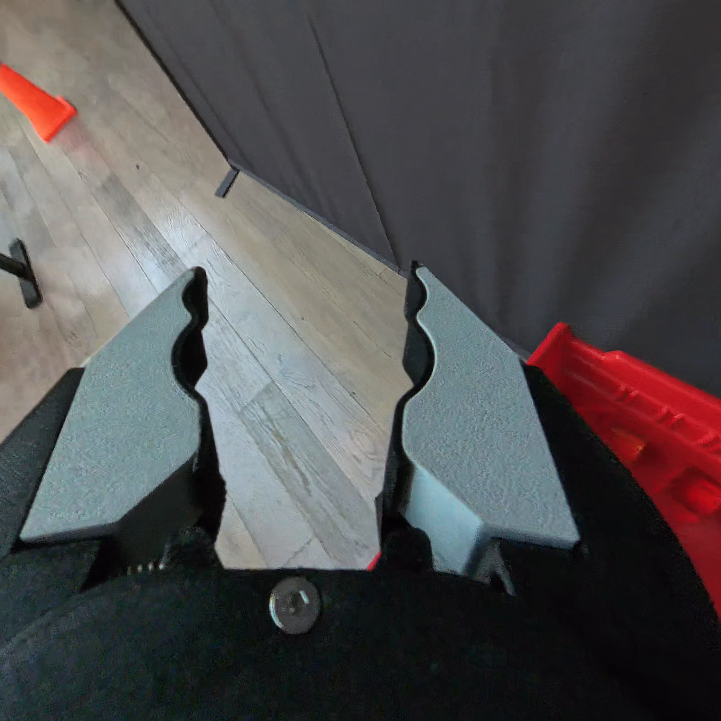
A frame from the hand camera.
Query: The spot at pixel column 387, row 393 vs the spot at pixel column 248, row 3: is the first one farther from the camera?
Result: Yes
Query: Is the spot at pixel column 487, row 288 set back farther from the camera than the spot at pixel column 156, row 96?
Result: No
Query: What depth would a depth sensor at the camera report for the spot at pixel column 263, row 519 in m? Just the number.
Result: 1.32
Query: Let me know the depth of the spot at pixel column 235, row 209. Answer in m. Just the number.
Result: 1.70
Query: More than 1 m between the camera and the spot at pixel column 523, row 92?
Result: No
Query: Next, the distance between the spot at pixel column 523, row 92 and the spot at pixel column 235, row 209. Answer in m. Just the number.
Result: 1.47
